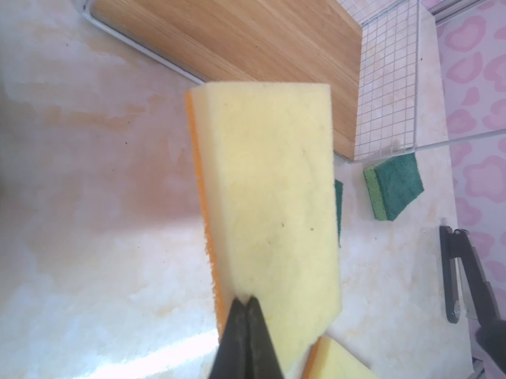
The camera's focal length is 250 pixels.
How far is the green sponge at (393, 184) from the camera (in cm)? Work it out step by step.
Physical span ~ 7.1 cm
Opposite edges: (387, 159), (401, 211)
Span in pixels = sqrt((401 - 387)**2 + (211 - 159)**2) = 54 px
Depth = focal length * physical span / span in pixels = 250 * 7.1 / 54 = 32.9 cm
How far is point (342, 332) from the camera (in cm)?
27.8
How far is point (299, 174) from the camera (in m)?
0.107
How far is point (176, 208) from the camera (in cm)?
18.7
